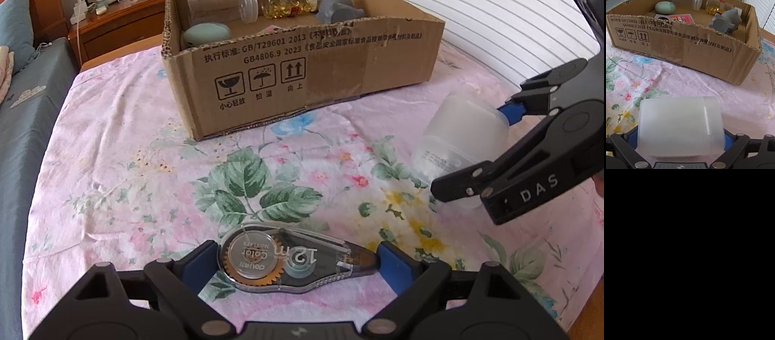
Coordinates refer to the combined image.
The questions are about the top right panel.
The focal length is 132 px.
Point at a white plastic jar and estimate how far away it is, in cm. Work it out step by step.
Position in the image: (680, 127)
Edges: (638, 129), (723, 124)
Span in the image = sqrt((723 - 638)**2 + (129 - 124)**2) = 85 px
Physical span ~ 7.8 cm
Depth = focal length * physical span / span in the image = 132 * 7.8 / 85 = 12.1 cm
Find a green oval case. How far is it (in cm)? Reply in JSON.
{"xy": [665, 7], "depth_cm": 25.9}
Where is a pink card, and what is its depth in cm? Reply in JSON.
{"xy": [683, 18], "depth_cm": 23.8}
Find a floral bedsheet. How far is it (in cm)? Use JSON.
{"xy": [755, 102], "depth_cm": 18.2}
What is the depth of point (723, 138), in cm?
10.7
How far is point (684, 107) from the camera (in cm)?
12.2
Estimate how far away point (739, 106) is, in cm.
17.9
